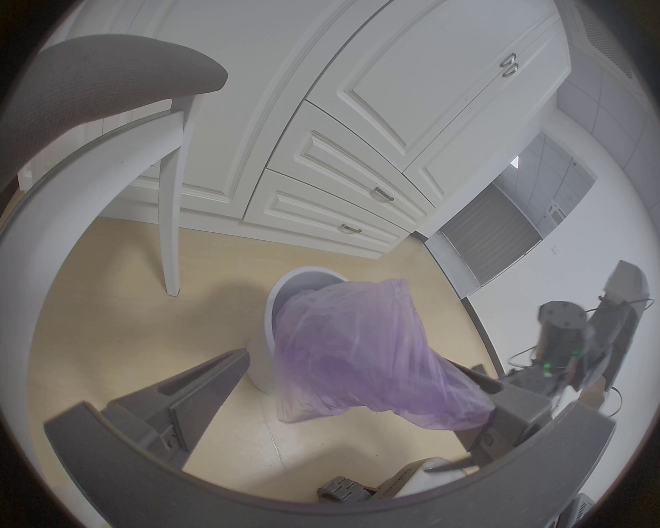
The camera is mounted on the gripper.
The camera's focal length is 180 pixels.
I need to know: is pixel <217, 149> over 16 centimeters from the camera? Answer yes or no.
Yes
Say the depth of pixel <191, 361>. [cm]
Estimated at 28.3 centimeters.
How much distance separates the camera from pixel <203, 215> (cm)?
I'd estimate 43.7 centimeters.
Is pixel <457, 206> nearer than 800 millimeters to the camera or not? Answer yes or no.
No
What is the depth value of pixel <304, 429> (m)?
Roughly 0.318 meters from the viewpoint.
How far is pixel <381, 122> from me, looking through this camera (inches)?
It's 14.9 inches away.
